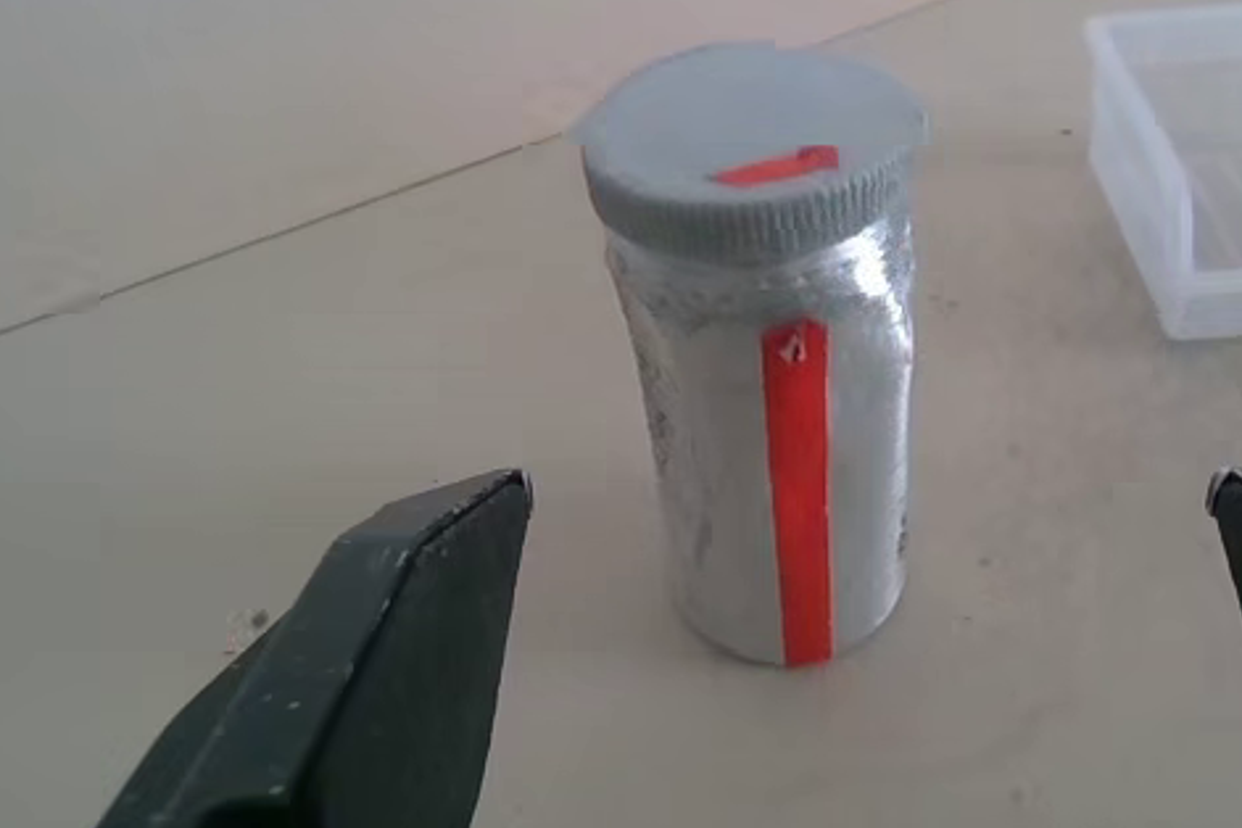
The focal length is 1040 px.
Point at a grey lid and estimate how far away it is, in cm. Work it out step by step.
Pixel: (708, 112)
Edge pixels: (584, 152), (913, 152)
Apparent size = 913 - 584 = 329 px
Real size ≈ 4.6 cm
Distance = focal length · real size / apparent size = 1040 · 4.6 / 329 = 14.5 cm
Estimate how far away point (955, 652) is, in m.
0.21
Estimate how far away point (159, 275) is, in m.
0.32
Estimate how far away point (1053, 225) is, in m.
0.30
